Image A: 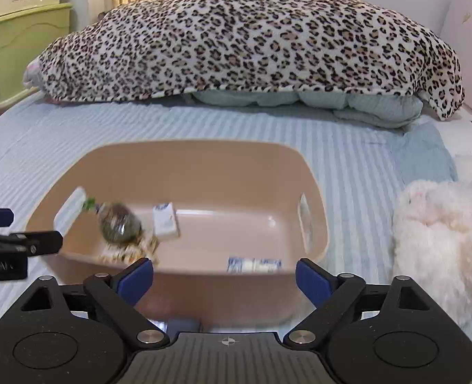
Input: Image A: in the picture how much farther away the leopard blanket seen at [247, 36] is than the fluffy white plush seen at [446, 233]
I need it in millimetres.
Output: 317
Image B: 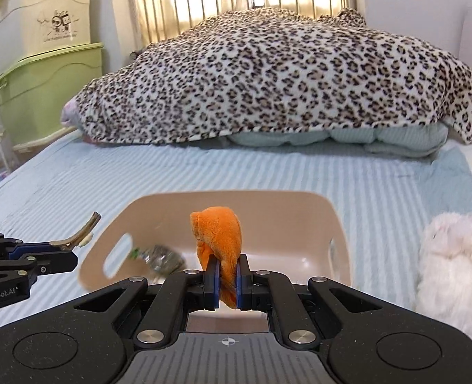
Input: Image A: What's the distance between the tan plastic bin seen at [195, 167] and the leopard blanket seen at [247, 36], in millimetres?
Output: 408
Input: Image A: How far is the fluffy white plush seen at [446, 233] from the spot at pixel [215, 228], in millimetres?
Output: 306
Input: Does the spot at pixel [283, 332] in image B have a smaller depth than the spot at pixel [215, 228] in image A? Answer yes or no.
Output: yes
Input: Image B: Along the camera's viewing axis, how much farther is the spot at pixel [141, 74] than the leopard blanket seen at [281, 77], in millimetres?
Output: 189
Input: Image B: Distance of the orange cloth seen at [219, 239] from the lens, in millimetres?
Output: 123
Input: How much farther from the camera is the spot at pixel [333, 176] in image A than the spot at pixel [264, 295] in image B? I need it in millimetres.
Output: 356
